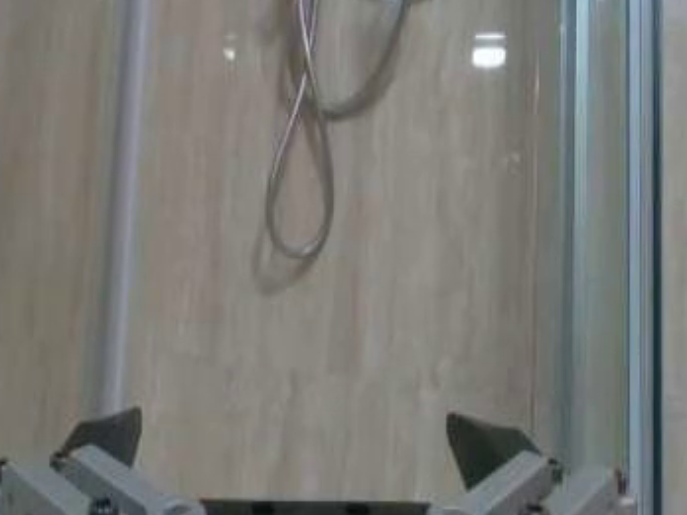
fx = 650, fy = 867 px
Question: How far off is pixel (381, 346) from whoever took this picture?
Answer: 1.131 m.

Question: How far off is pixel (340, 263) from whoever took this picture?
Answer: 1.157 m.

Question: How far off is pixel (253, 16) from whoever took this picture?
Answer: 1.230 m.

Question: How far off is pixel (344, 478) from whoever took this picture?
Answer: 1.105 m.

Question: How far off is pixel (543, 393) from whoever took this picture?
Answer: 1.092 m.

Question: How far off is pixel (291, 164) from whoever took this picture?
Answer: 1.188 m.

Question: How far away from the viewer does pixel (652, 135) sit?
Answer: 0.726 m.

